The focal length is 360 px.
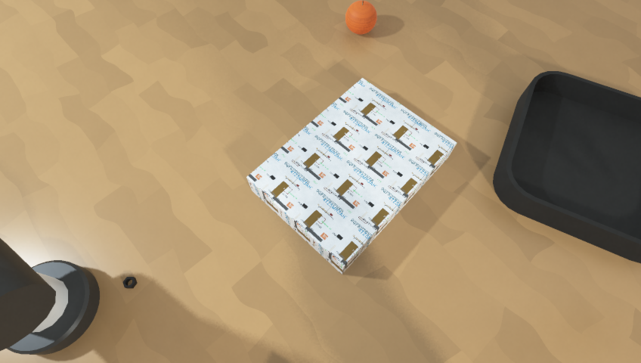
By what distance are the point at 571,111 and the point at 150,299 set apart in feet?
2.681

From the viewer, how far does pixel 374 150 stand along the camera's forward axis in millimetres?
594

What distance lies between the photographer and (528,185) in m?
0.620

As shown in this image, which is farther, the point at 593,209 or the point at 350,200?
the point at 593,209

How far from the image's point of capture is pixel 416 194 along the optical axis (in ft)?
2.022

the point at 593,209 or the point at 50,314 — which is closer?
the point at 50,314

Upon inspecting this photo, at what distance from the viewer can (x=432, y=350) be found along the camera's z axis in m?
0.507

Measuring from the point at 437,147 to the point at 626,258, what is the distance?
1.113 ft

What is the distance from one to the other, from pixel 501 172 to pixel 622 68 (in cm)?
42.1

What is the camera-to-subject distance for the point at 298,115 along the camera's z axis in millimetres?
692

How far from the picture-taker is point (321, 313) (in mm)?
530

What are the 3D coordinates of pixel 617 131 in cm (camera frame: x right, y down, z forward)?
(55.6, -9.3, 67.0)

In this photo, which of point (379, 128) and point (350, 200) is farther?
point (379, 128)

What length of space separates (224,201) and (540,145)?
57.8 centimetres

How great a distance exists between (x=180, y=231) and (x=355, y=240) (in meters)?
0.288

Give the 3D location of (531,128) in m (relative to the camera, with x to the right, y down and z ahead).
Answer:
(0.397, -0.100, 0.674)

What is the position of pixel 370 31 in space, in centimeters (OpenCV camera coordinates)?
(11.1, -33.3, 79.5)

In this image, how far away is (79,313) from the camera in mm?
497

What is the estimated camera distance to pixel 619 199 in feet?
1.997

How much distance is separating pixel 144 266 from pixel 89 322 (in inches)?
3.97

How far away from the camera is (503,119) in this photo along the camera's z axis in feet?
2.256
